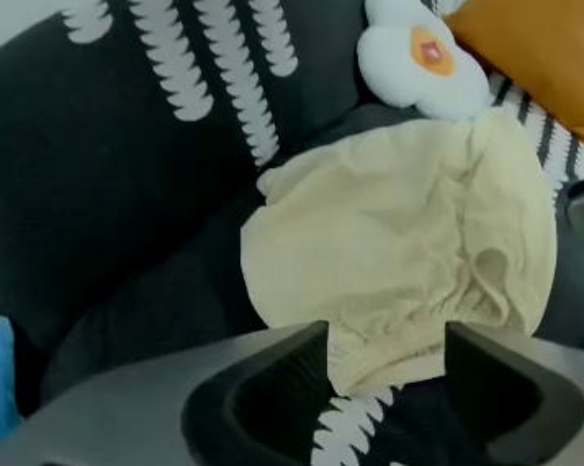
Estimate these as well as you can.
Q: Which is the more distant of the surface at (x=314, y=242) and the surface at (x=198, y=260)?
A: the surface at (x=198, y=260)
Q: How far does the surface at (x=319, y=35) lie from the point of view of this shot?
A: 12.1 inches
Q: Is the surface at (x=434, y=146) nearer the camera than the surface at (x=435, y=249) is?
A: no
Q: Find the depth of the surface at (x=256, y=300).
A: 9.5 inches
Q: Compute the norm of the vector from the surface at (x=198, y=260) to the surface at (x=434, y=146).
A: 12.7 inches
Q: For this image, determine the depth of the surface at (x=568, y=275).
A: 6.6 inches
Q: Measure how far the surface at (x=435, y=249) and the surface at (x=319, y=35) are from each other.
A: 13.6 inches
